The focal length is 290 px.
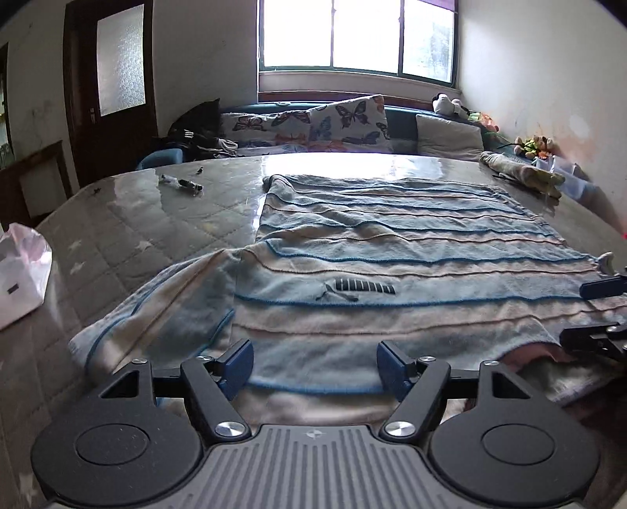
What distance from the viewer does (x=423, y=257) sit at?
259 millimetres

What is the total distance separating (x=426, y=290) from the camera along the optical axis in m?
0.213

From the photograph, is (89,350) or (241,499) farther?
(89,350)

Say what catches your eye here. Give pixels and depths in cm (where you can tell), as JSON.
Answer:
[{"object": "marker pen", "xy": [183, 184], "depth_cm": 41.4}, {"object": "bright window", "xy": [357, 35]}, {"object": "striped shirt", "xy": [392, 242], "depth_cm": 27.9}]

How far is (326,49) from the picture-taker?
2177 mm

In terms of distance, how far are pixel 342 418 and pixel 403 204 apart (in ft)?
1.019

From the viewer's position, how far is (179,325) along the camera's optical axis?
0.165 meters

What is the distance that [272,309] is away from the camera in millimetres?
190

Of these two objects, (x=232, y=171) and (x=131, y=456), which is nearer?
(x=131, y=456)

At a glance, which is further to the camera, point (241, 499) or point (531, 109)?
point (531, 109)

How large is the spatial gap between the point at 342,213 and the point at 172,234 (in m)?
0.193

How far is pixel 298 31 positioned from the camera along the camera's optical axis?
2028 millimetres

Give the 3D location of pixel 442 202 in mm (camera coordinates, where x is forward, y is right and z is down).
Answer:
(383, 183, -104)

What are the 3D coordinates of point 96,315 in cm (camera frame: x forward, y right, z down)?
(18.6, -17.8, 3.4)

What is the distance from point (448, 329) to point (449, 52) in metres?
3.465

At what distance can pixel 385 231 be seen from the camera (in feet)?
0.958

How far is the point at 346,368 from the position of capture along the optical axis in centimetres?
15.4

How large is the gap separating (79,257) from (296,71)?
103.25 inches
